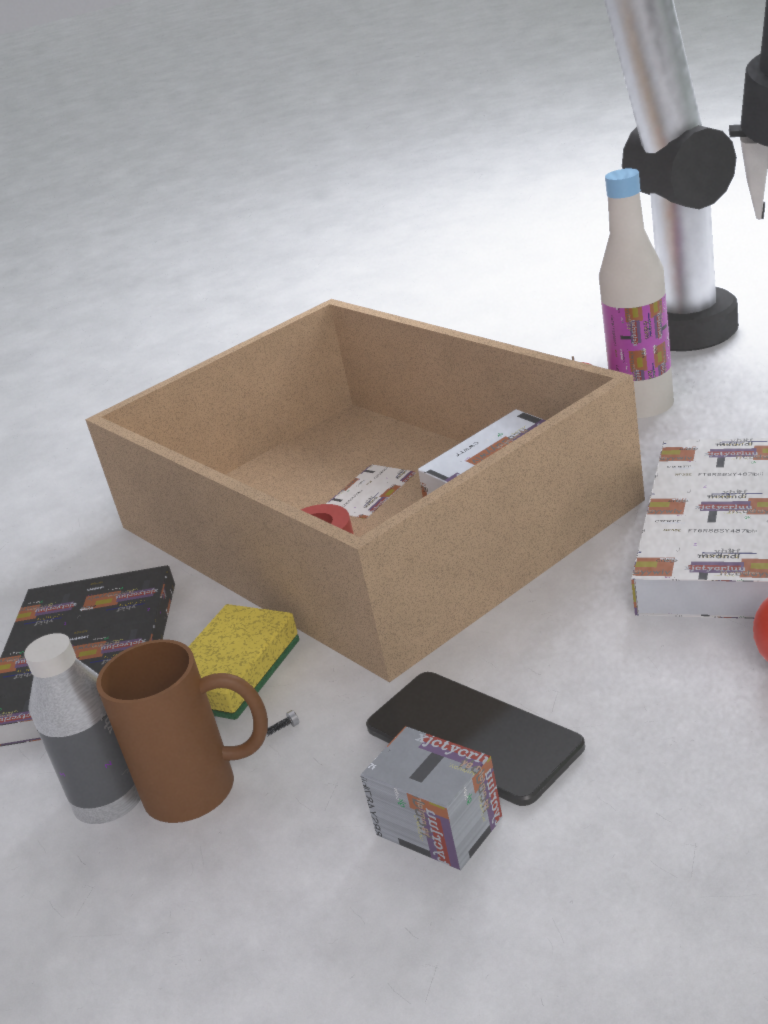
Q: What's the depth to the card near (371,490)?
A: 116.6 cm.
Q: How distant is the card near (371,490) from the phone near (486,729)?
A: 37.3 cm.
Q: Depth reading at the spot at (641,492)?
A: 106.1 cm.
